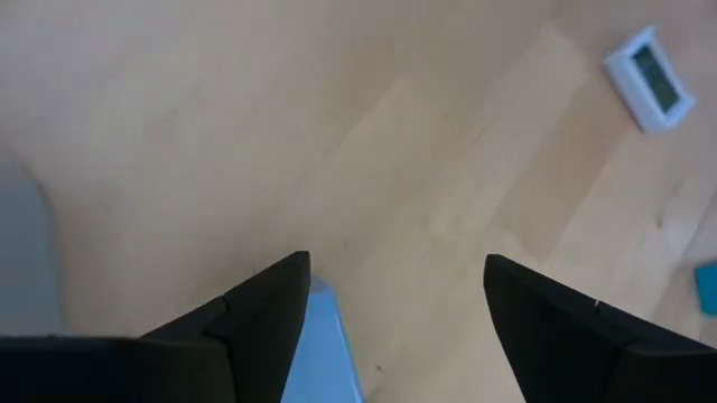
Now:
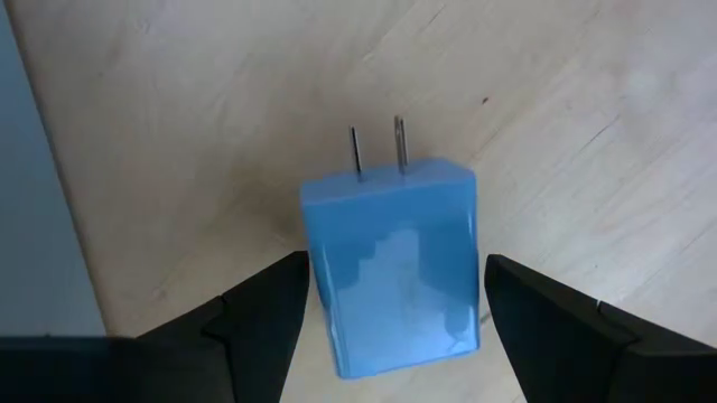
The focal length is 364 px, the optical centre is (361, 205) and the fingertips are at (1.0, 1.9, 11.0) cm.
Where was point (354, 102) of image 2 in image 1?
[269, 246]
